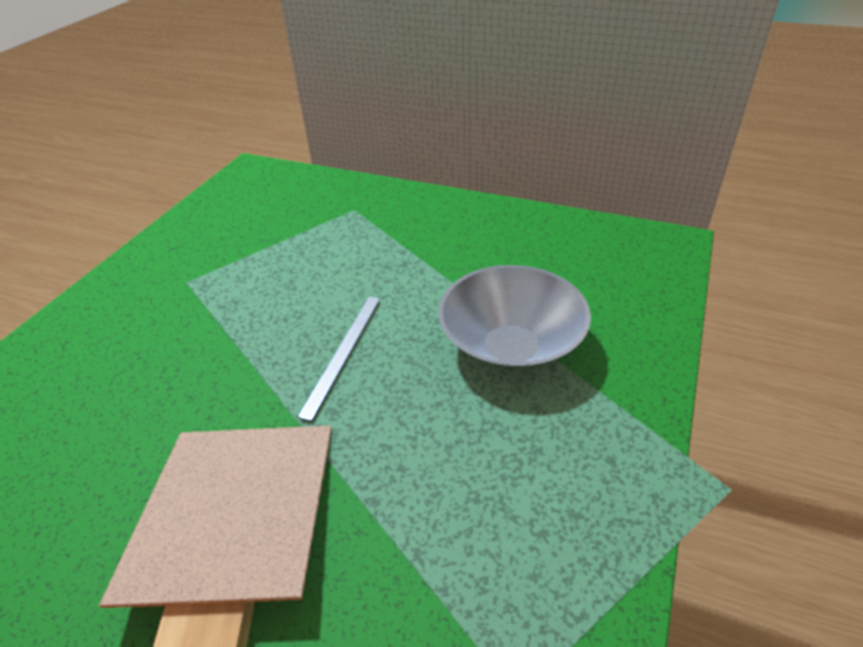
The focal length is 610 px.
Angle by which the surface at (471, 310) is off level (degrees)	46
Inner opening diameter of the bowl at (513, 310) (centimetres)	14.8
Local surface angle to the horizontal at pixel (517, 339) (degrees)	0
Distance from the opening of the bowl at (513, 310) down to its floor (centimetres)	4.8
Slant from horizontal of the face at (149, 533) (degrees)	10
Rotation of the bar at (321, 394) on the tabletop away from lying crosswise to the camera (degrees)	73
